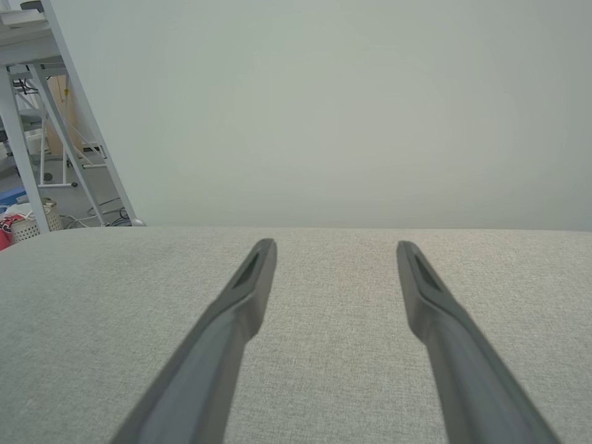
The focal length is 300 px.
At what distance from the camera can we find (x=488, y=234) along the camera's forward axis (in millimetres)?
414

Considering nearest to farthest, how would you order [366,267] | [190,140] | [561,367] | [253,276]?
[253,276] → [561,367] → [366,267] → [190,140]

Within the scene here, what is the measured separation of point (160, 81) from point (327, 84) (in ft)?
1.208

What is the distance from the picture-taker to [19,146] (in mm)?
1094

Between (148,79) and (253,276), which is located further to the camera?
(148,79)

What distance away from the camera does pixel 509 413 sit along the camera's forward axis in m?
0.050

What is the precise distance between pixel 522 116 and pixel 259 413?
0.597 metres

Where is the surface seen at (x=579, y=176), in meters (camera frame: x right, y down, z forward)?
(0.526, -0.086, 0.501)

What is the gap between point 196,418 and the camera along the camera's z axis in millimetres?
57

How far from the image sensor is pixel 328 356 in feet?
0.833

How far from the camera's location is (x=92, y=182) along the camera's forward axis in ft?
7.589

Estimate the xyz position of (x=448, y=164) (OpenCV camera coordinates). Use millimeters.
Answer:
(299, -113, 567)

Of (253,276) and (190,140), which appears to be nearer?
(253,276)

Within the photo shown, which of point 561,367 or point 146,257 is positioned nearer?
point 561,367

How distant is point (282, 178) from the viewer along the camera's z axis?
0.696m

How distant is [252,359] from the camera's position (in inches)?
10.36

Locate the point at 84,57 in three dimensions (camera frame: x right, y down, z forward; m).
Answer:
(-0.469, -0.368, 0.697)

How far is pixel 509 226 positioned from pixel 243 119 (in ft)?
1.981

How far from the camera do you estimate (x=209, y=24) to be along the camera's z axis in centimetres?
58.0

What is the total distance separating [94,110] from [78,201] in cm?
152.0

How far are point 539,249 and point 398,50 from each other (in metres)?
0.388

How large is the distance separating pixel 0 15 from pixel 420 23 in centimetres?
89.3

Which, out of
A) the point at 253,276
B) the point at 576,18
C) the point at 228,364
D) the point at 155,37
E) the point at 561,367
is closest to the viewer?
the point at 228,364
